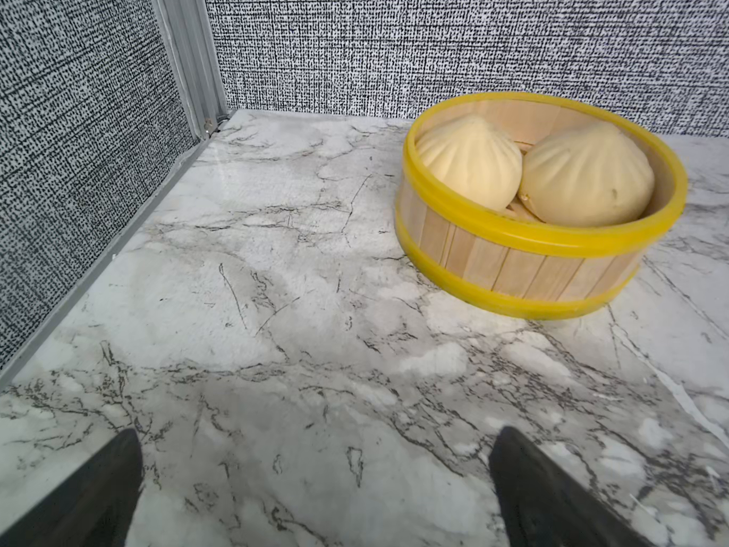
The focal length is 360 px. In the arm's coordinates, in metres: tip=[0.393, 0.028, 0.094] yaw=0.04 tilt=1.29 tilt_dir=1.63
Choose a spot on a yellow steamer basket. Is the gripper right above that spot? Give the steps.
Yellow steamer basket: pixel (526, 269)
Spot straight below the gripper: (321, 533)
Error right in the image ~ 0.118 m
Error up in the image ~ 0.101 m
Image right, in the arm's axes = (cos(yaw), sin(yaw)) = (cos(0.04), sin(0.04)) = (0.999, 0.040)
Image up, in the arm's axes = (-sin(yaw), cos(yaw)) = (-0.040, 0.999)
Move = error right * image right + error up * image up = 0.118 * (0.999, 0.040) + 0.101 * (-0.040, 0.999) = (0.114, 0.106) m
Target = tip + move = (0.393, 0.028) + (0.114, 0.106) = (0.507, 0.134) m
Distance to move = sqrt(0.114**2 + 0.106**2) = 0.156 m
Lined up (within 0.02 m)? 0.156 >= 0.02, so no
